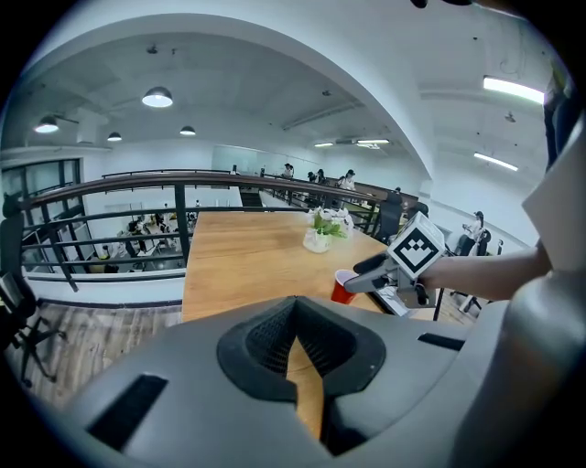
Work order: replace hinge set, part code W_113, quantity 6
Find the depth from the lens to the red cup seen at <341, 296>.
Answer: about 0.30 meters
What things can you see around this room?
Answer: A wooden table, a potted plant, a cup, railings, office chairs, ceiling lights and people
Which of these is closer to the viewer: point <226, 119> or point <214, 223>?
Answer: point <214, 223>
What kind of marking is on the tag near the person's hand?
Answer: It is a black and white square pattern, like a printed marker.
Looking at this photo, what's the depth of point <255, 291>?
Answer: about 0.32 meters
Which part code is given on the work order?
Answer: W_113
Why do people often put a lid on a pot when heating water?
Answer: A lid keeps the heat in, so the water boils sooner.
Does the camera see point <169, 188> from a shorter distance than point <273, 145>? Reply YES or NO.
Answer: YES
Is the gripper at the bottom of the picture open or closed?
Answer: It looks open, with a gap between its two dark jaws.
